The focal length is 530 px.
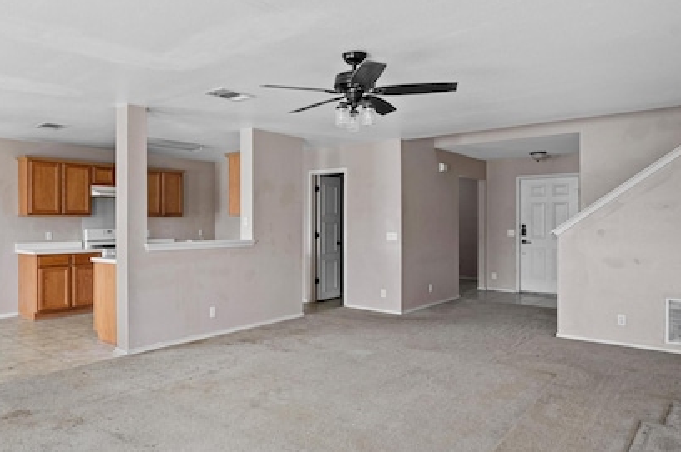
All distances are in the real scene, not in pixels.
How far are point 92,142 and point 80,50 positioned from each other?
13.6 feet

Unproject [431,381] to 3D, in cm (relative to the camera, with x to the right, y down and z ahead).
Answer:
(69, 122, 426)

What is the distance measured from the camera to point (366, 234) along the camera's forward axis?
24.8ft

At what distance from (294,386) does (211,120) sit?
10.2 feet

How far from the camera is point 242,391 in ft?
12.7

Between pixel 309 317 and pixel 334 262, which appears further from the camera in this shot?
pixel 334 262

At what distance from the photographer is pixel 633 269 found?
5.71 meters

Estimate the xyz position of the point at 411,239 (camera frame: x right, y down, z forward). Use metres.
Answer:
(0.94, 0.18, 7.45)

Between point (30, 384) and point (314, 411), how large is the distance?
224cm

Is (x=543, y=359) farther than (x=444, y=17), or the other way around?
(x=543, y=359)

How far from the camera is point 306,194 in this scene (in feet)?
26.4

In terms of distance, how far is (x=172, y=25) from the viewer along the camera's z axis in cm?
287

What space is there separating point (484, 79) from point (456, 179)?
4.52 meters

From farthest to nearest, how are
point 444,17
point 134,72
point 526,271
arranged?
point 526,271, point 134,72, point 444,17

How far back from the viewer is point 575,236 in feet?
19.7

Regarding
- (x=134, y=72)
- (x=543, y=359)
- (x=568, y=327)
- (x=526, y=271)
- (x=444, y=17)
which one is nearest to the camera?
(x=444, y=17)

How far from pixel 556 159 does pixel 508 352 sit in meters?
4.89

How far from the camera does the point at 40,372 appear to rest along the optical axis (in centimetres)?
413

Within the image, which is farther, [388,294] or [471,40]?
[388,294]

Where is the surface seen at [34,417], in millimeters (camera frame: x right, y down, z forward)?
(-1985, 1247, 3180)

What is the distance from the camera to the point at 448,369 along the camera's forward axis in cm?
460

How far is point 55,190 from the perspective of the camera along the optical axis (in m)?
6.72

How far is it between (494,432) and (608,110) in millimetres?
3873
